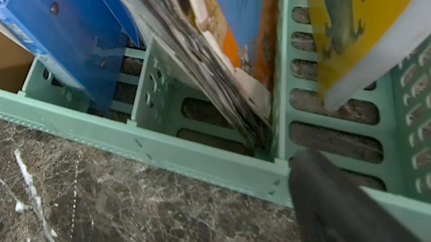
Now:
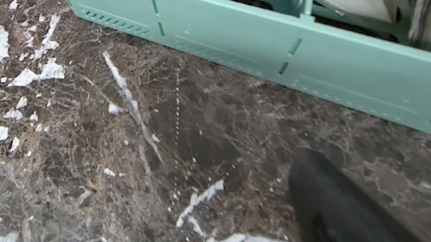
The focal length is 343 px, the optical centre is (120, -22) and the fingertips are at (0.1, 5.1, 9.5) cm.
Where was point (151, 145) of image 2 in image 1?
[50, 241]
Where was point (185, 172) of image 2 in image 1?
out of view
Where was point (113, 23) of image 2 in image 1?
[21, 122]
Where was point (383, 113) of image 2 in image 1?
[239, 189]
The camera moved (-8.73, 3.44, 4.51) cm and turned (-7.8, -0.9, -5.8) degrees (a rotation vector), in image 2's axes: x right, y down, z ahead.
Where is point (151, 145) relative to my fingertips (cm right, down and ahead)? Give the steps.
Match in image 1: (50, 241)
Lens distortion: small
With the camera's turn undone = (50, 241) rotated by (7.8, 0.9, 5.8) degrees = (40, 166)
Shift in x = 40 - 151 = -111 px
Pixels from centre = 40 - 120 = -80 px
Depth = (focal length × move right - pixels from centre × move ahead) / shift = (343 × (-8.73) - (-80) × 4.51) / (-111) = (-2994.39 - (-360.8)) / (-111) = -2633.59 / (-111) = 23.7 cm
Right of the camera ≈ 2.1 cm
Down from the camera ≈ 10.8 cm
From the fingertips = (right, down, depth) - fingertips = (2.1, 10.8, 23.7) - (0.1, 5.1, 9.5) = (2.0, 5.7, 14.2) cm
Between the fingers? no
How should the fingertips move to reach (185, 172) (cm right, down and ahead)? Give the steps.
Match in image 1: out of view, so can't triangulate
Depth by eye ≈ 22.5 cm
Right of the camera ≈ 4.3 cm
Down from the camera ≈ 11.9 cm
From the fingertips = (right, down, depth) - fingertips = (4.3, 11.9, 22.5) - (0.1, 5.1, 9.5) = (4.2, 6.8, 13.0) cm
Between the fingers? no
